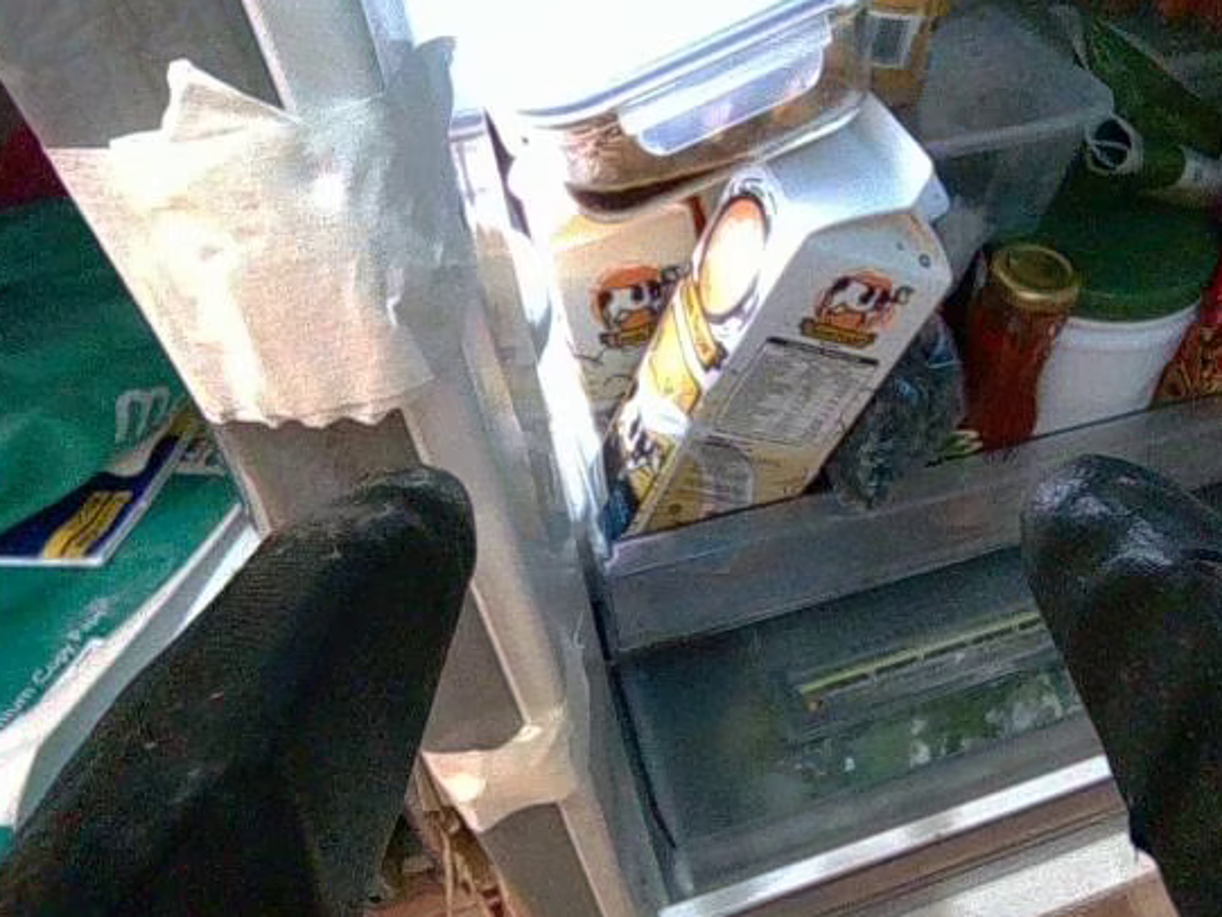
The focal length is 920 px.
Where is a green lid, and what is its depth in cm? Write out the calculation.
Pixel: (1141, 254)
Opposite edges: (1039, 230), (1204, 286)
Apparent size = sqrt((1204 - 1039)**2 + (286 - 230)**2) = 174 px
Real size ~ 7.7 cm
Depth = focal length * real size / apparent size = 920 * 7.7 / 174 = 40.7 cm
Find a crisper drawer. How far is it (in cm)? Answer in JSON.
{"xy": [882, 793], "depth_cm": 45.1}
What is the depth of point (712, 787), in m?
0.453
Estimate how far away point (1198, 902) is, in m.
0.072
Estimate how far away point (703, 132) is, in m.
0.299
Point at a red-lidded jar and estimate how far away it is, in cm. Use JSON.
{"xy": [1022, 303], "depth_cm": 37.9}
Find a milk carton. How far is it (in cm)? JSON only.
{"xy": [821, 269], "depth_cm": 31.9}
